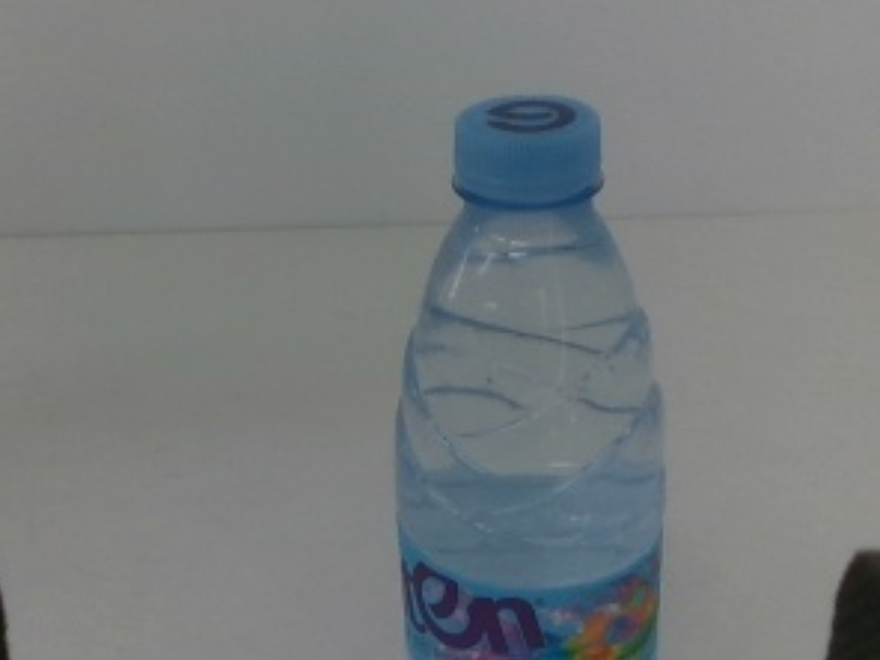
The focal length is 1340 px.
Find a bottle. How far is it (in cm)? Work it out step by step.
Pixel: (533, 399)
Opposite edges: (396, 432), (658, 432)
Size in pixels = 658 - 396 = 262 px
Actual size ≈ 6.0 cm
Distance = focal length · actual size / size in pixels = 1340 · 6.0 / 262 = 30.7 cm
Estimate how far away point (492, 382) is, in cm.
29.6
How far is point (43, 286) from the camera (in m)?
0.605
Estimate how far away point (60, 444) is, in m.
0.483
